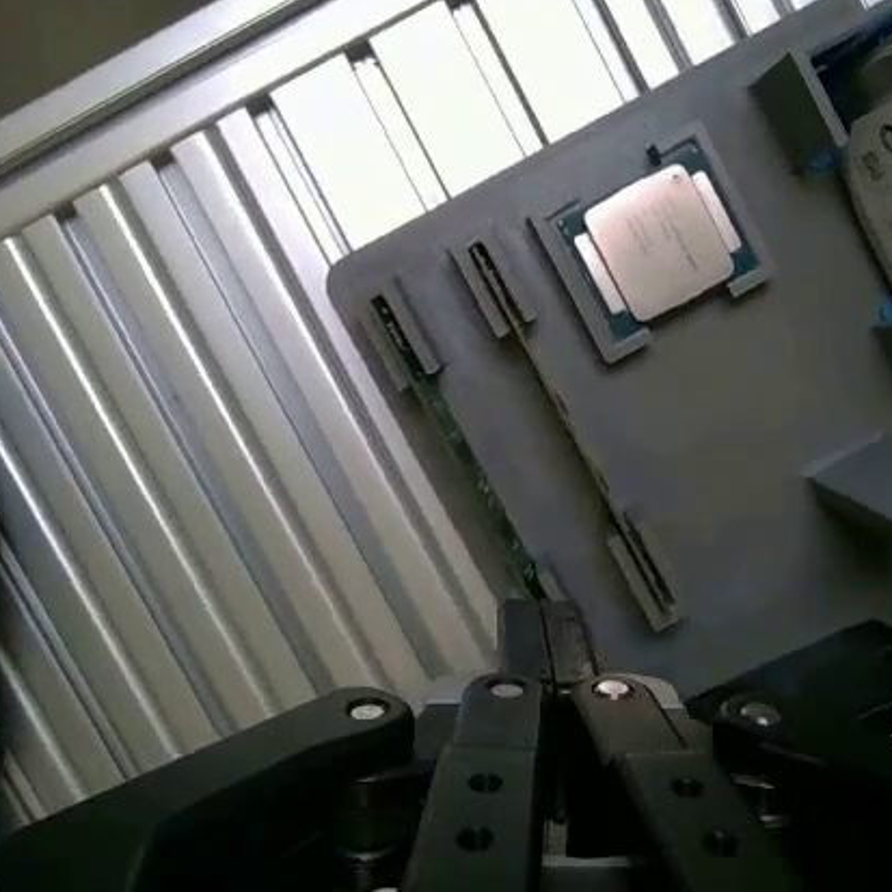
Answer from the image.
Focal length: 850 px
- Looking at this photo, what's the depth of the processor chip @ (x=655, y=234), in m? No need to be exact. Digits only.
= 0.28
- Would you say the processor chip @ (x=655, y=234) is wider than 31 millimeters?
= Yes.
